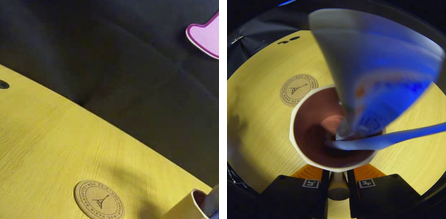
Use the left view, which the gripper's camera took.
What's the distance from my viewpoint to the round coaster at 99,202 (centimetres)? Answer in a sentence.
In this image, the depth of the round coaster at 99,202 is roughly 30.6 centimetres.
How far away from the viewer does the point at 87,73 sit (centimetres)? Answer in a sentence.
Measured from the camera, the point at 87,73 is 59.3 centimetres away.
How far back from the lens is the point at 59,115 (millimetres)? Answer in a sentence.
Relative to the camera, the point at 59,115 sits at a depth of 514 millimetres.
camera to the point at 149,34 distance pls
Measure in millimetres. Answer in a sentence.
In camera coordinates, the point at 149,34 has a depth of 513 millimetres.
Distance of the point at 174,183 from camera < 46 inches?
Yes.
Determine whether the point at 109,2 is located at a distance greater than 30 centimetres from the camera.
Yes.
